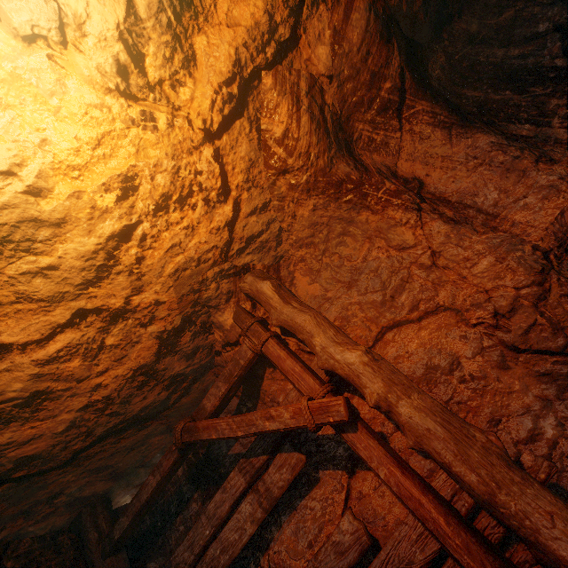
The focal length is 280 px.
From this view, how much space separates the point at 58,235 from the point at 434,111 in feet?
12.0

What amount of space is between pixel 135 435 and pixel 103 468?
0.50 m

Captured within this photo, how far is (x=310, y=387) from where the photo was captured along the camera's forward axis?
2518mm

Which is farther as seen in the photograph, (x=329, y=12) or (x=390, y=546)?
(x=329, y=12)

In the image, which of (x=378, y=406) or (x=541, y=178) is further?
(x=541, y=178)

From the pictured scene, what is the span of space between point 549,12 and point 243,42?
142 inches

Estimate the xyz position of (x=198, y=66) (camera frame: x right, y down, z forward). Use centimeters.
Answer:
(-65, -165, 215)

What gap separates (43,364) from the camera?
2326mm

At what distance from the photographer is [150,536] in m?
3.67

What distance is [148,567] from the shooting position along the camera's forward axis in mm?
3336

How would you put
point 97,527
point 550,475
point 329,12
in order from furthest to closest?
point 97,527, point 329,12, point 550,475

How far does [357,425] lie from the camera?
7.29ft

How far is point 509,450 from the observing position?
231cm

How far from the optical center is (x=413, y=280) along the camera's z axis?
9.68ft

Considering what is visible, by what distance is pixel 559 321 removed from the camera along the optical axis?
2.29m

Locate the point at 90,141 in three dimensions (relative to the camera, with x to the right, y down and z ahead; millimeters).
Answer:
(-1242, -912, 1818)

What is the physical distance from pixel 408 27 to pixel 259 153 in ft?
7.04

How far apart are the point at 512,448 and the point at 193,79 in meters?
3.87

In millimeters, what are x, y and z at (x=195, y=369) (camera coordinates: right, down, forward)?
(-1111, 1077, 3572)

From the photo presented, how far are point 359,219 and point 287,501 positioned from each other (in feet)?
9.87

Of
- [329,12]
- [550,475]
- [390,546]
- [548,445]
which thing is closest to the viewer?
[550,475]

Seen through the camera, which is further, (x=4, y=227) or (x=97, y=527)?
(x=97, y=527)

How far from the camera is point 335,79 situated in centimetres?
282
